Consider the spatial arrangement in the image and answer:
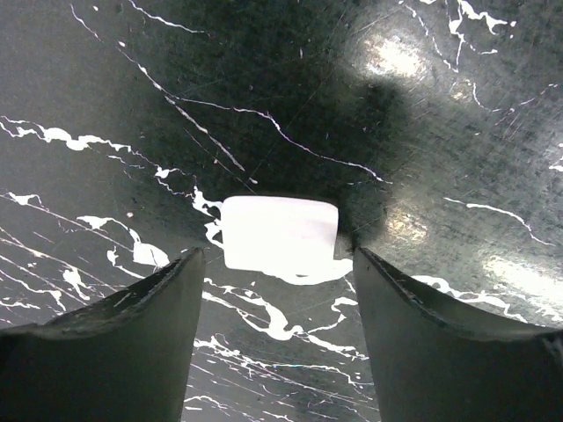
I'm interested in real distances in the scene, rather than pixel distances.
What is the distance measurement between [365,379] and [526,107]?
0.521 feet

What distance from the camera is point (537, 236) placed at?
144 millimetres

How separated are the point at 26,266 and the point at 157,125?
11.3 centimetres

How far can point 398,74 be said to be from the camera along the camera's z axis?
0.390 ft

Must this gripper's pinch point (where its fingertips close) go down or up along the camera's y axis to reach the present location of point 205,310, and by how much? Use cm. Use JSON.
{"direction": "down", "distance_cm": 3.1}

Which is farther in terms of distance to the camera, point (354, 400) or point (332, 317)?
point (354, 400)

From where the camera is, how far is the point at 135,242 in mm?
163

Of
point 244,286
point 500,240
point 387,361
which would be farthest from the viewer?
point 244,286

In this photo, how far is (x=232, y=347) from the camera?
0.635 feet

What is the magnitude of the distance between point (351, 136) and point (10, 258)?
0.18m

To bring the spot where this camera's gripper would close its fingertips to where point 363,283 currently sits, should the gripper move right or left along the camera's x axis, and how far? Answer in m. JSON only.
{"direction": "right", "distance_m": 0.033}

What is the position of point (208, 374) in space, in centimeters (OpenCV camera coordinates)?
(-4.6, 9.6, 20.7)

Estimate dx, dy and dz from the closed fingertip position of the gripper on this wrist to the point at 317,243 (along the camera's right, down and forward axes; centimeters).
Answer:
(1.6, -0.7, 0.6)

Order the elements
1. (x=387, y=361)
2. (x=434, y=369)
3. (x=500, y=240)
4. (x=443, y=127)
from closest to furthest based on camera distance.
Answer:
(x=434, y=369) → (x=387, y=361) → (x=443, y=127) → (x=500, y=240)

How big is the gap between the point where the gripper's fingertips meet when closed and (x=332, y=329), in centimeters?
5.8

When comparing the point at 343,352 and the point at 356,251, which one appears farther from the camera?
the point at 343,352

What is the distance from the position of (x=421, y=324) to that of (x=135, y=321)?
0.07m

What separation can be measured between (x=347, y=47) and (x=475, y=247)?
0.10m

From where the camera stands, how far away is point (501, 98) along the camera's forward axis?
0.392 ft

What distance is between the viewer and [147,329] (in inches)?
3.44

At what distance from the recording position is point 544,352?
4.6 cm

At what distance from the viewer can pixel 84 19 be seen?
0.12 m

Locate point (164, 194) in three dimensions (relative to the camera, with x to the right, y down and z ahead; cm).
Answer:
(-5.3, -0.9, 15.0)

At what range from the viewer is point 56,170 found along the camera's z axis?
0.15 meters

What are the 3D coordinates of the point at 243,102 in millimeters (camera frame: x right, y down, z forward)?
(-16, -42, 128)

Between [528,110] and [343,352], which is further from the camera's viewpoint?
[343,352]

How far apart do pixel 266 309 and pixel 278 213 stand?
0.187 feet
